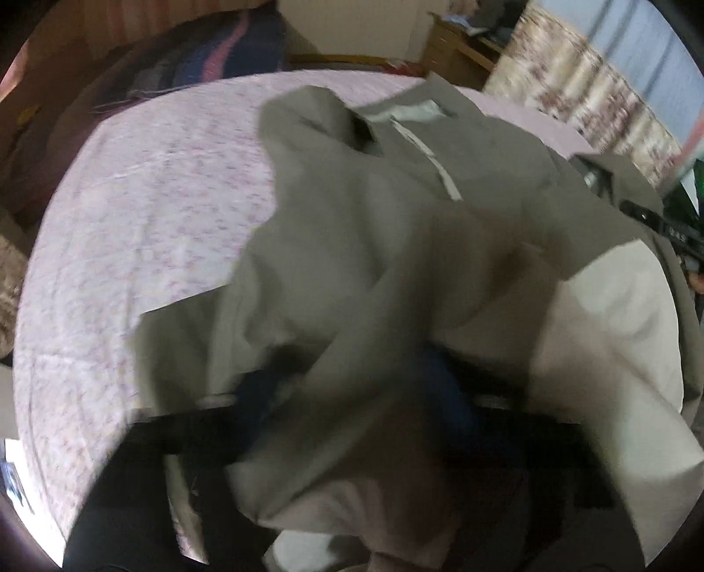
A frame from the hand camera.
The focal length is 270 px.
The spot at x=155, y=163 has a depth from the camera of 195 mm.
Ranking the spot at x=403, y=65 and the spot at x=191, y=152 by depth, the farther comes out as the spot at x=403, y=65.
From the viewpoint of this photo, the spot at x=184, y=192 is 185 mm away.
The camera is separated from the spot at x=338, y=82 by 288 mm.
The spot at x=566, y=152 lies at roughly 322 mm from the camera.
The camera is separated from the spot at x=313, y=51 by 1706 mm.
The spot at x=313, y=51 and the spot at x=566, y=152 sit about 2362 mm from each other.
